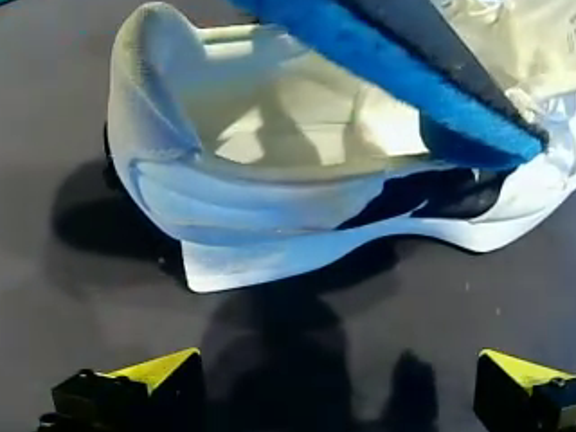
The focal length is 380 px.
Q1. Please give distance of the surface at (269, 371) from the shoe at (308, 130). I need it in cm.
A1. They're about 11.8 cm apart.

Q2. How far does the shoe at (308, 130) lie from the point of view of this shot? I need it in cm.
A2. Somewhere near 18.5 cm.

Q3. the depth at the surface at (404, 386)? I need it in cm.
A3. 16.7 cm, roughly.

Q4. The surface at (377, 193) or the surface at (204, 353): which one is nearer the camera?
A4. The surface at (377, 193) is closer.

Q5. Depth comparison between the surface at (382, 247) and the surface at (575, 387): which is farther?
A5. The surface at (382, 247) lies farther out.

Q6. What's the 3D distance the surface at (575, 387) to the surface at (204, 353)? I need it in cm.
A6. Straight line: 15.5 cm.

